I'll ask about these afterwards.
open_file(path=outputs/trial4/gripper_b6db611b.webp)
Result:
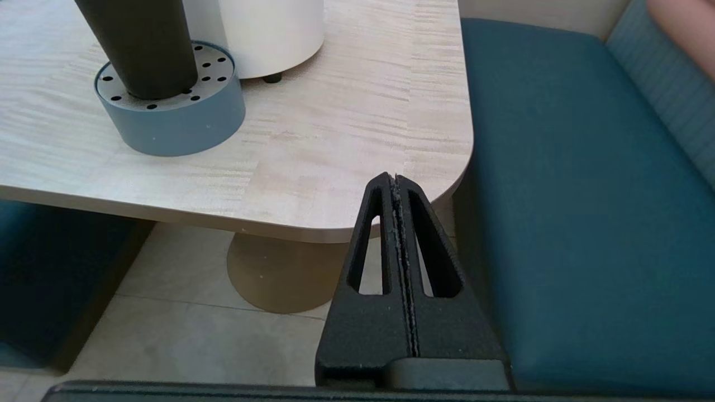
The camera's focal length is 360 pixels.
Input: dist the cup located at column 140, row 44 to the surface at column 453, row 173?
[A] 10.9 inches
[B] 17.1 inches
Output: [A]
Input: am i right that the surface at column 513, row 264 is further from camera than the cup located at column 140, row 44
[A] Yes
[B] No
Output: [A]
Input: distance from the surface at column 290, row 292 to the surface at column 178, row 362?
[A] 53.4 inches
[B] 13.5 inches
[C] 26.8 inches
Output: [B]
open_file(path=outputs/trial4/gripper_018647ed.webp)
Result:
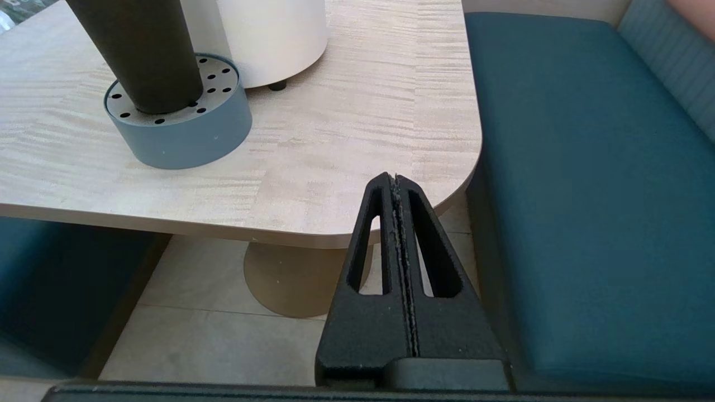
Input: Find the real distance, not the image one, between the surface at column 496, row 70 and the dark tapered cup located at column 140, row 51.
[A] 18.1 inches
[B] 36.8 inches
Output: [B]
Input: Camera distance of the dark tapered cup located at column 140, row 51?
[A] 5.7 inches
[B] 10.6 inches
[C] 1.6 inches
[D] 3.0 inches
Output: [B]
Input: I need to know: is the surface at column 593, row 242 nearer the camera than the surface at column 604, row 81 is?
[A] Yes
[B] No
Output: [A]
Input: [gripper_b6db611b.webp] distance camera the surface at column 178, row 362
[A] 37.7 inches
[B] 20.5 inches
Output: [A]
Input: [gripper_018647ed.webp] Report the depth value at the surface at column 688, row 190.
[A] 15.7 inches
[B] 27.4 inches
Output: [B]
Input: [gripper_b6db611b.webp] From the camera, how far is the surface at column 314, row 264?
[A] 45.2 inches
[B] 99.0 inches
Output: [A]
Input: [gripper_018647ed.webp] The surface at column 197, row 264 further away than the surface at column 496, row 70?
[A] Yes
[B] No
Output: [A]
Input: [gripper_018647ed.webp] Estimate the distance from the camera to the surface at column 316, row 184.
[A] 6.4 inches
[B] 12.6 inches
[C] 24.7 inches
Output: [B]
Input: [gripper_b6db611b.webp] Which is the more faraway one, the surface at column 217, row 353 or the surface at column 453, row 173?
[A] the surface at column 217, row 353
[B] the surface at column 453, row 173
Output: [A]
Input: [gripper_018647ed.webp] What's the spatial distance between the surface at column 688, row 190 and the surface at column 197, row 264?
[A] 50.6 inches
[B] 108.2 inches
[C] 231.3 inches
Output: [A]
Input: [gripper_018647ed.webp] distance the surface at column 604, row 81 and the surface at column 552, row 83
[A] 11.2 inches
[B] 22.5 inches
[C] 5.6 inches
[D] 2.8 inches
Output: [C]
